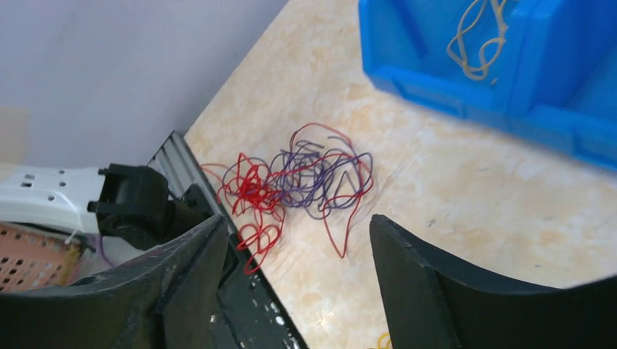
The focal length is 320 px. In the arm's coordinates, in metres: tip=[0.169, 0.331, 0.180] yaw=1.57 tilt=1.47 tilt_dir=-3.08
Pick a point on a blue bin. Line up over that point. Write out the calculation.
Blue bin: pixel (545, 96)
Spot straight below the gripper: (415, 291)
Error right in the picture: about 0.132 m
Error up in the picture: about 0.101 m
Picture right, in the arm's axes = (cos(yaw), sin(yaw)) = (cos(1.57), sin(1.57)) = (0.001, 1.000)
Picture up, in the arm's axes = (-sin(yaw), cos(yaw)) = (-1.000, 0.001)
Move = error right * picture right + error up * picture up = 0.132 * (0.001, 1.000) + 0.101 * (-1.000, 0.001) = (-0.101, 0.132) m
New position = tip + move = (0.169, 0.331) + (-0.101, 0.132) = (0.068, 0.463) m
Distance to move = sqrt((-0.101)^2 + 0.132^2) = 0.166 m
Lined up before the move (within 0.02 m)? 0.166 >= 0.02, so no
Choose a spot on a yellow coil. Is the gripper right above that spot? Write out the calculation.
Yellow coil: pixel (470, 70)
Spot straight below the gripper: (415, 291)
Error right in the picture: about 0.101 m
Error up in the picture: about 0.198 m
Picture right, in the arm's axes = (cos(yaw), sin(yaw)) = (cos(1.57), sin(1.57)) = (0.001, 1.000)
Picture up, in the arm's axes = (-sin(yaw), cos(yaw)) = (-1.000, 0.001)
Move = error right * picture right + error up * picture up = 0.101 * (0.001, 1.000) + 0.198 * (-1.000, 0.001) = (-0.198, 0.101) m
New position = tip + move = (0.169, 0.331) + (-0.198, 0.101) = (-0.029, 0.432) m
Distance to move = sqrt((-0.198)^2 + 0.101^2) = 0.222 m
Lined up (within 0.02 m)? 0.222 >= 0.02, so no
